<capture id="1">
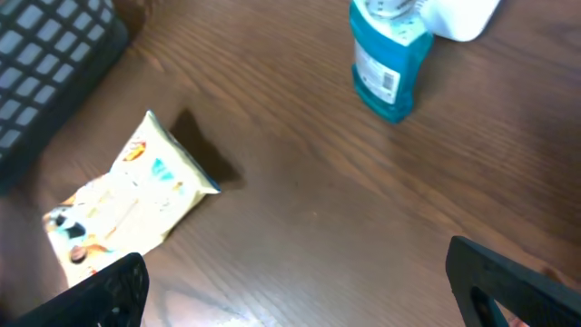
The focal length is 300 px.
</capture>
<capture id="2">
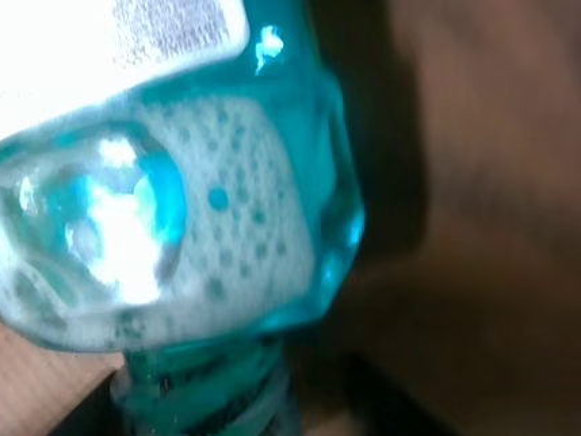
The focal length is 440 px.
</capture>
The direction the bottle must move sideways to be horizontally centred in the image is right.
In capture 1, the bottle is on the right.
